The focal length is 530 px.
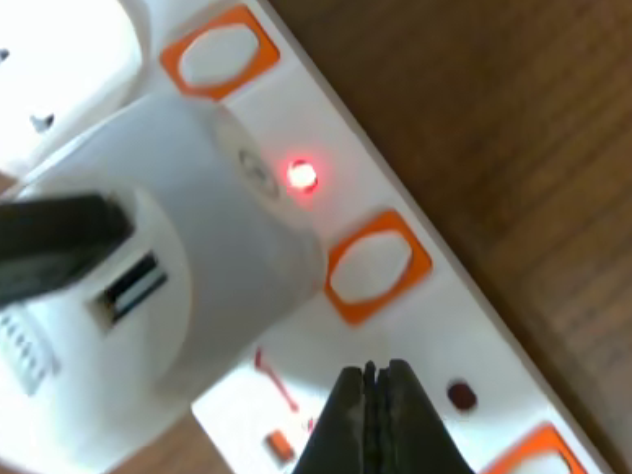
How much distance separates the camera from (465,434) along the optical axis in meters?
0.10

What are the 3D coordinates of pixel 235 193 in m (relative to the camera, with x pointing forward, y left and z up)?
(0.079, 0.012, 0.007)

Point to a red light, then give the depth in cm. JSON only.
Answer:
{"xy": [303, 178], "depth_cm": 10.9}

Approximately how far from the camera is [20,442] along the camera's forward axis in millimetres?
93

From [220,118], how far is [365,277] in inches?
1.68

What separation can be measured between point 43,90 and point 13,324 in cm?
5.6

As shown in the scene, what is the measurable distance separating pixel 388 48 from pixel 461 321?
66 mm

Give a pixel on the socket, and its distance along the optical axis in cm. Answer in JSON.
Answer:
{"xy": [447, 308], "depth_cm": 10.6}

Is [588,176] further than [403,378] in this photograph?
Yes

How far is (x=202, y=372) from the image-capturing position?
8.5 centimetres

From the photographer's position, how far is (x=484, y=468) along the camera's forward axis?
0.342 feet

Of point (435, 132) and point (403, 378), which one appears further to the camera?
point (435, 132)

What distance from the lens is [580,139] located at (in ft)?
0.38

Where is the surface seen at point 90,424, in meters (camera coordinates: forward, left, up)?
(0.088, 0.036, -0.030)

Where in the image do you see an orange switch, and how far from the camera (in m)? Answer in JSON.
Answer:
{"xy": [377, 266], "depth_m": 0.107}

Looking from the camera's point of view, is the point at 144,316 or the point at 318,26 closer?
the point at 144,316

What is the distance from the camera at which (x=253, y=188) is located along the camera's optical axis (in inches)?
3.19

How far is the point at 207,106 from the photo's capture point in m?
0.09

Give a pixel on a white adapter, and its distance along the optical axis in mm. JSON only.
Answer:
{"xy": [137, 284], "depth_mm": 81}

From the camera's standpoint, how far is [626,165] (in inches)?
4.43
